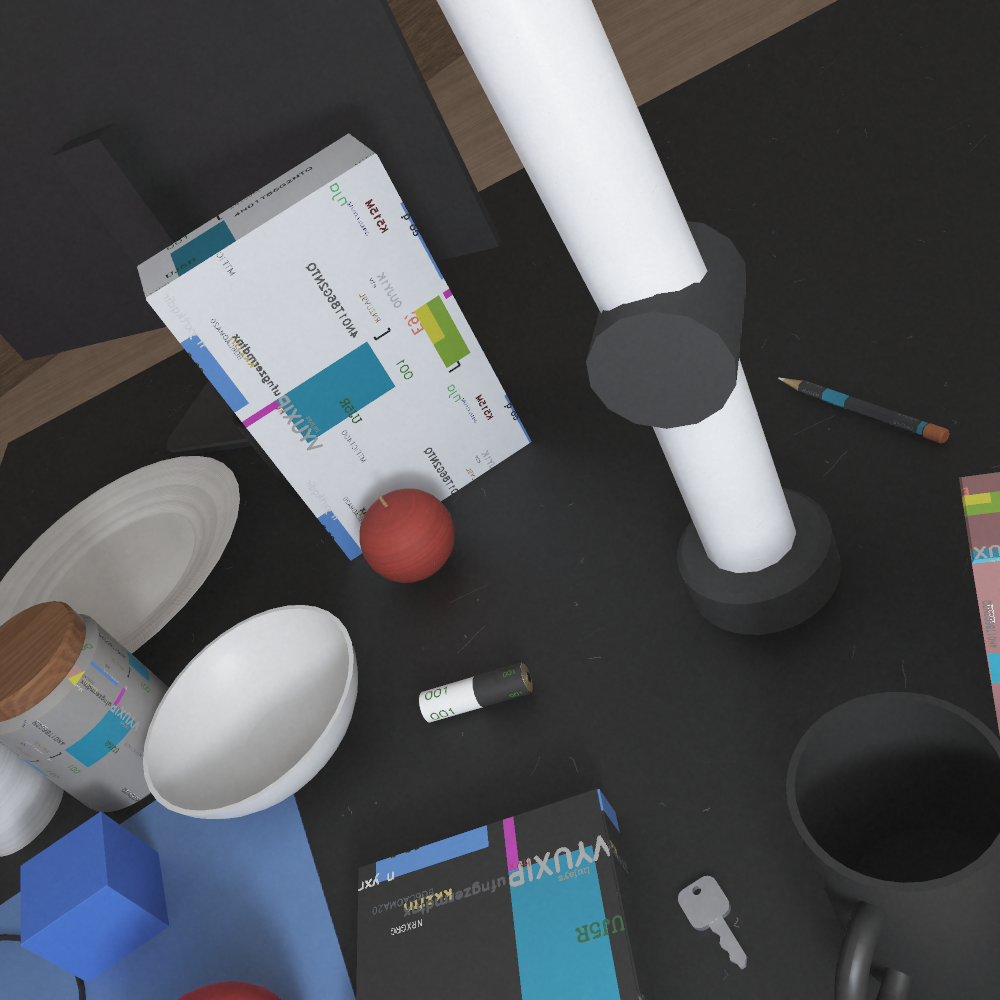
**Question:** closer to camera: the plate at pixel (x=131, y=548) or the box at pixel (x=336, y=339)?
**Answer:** The box is closest.

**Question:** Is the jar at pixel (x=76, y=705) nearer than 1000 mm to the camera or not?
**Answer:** Yes.

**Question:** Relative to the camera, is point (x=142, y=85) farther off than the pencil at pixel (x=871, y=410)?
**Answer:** Yes.

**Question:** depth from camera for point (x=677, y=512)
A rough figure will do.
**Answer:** The camera is 609 mm from point (x=677, y=512).

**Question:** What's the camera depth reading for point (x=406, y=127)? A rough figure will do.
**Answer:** Maybe 695 mm.

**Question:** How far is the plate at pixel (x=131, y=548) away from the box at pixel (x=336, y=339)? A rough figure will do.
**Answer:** I'd say 348 mm.

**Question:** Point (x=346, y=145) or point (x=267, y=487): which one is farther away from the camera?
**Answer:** That would be point (x=267, y=487).

